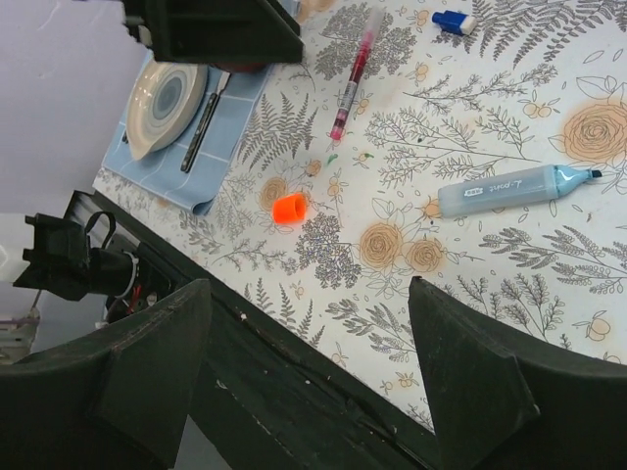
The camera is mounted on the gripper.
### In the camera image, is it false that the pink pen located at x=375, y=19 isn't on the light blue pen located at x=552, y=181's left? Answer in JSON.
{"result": "yes"}

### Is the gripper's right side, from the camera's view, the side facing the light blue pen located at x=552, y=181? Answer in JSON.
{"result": "yes"}

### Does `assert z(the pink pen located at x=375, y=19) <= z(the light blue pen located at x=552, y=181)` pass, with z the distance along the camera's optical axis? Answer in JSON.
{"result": "no"}

